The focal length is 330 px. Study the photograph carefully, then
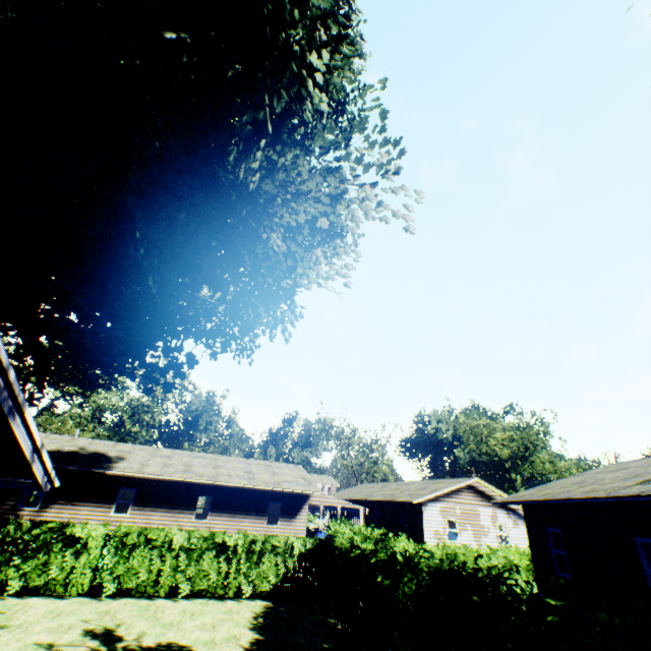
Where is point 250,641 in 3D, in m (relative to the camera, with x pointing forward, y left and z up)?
(9.49, 2.18, -9.21)

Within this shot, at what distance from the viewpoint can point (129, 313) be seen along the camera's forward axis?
9680 millimetres

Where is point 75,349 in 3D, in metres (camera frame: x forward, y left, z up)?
(14.28, 10.96, -1.05)

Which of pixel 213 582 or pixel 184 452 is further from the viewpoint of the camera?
pixel 184 452

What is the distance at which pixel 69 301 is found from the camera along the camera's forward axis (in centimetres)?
1341

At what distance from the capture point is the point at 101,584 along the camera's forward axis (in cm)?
1201

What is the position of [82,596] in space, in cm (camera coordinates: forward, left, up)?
(1191, 888, -992)

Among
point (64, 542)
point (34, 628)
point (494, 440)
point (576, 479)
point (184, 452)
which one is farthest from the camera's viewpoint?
point (494, 440)

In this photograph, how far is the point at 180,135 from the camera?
5387mm

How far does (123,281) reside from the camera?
31.1 ft

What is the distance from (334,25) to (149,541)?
17131 mm

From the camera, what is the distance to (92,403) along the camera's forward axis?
53.8 m

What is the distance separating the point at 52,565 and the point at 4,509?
1223cm

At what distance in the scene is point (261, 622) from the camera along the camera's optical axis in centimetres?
1106

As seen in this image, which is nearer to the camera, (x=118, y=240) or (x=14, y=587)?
(x=118, y=240)

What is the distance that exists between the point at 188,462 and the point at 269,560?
14.0 m

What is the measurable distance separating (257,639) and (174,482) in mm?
15658

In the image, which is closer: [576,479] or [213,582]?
[213,582]

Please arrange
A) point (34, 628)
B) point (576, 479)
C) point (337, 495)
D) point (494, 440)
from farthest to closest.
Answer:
point (494, 440), point (337, 495), point (576, 479), point (34, 628)

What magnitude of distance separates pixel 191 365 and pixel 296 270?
7.38m

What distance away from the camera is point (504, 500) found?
1496 cm

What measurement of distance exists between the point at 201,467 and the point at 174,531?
1201 cm

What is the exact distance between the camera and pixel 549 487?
1462 centimetres
